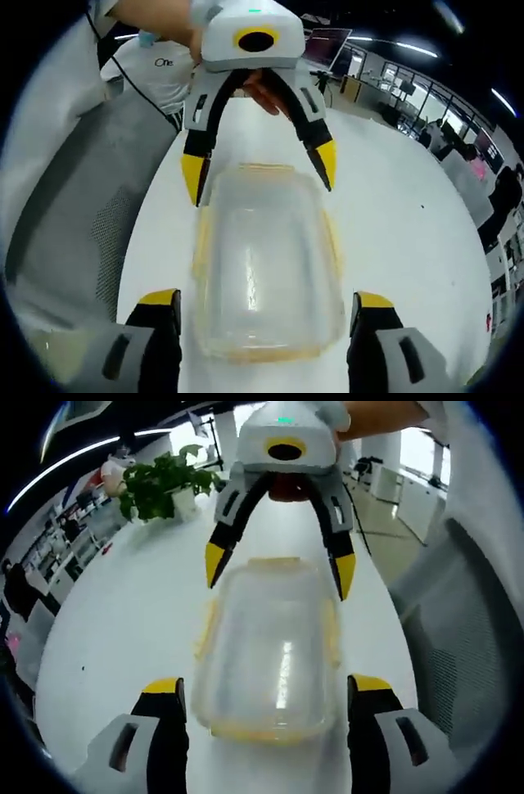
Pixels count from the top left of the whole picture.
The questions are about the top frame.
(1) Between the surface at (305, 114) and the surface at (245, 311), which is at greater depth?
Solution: the surface at (245, 311)
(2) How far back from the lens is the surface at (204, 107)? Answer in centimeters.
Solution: 12.3 centimetres
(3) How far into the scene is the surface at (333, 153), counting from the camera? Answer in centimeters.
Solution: 14.5 centimetres
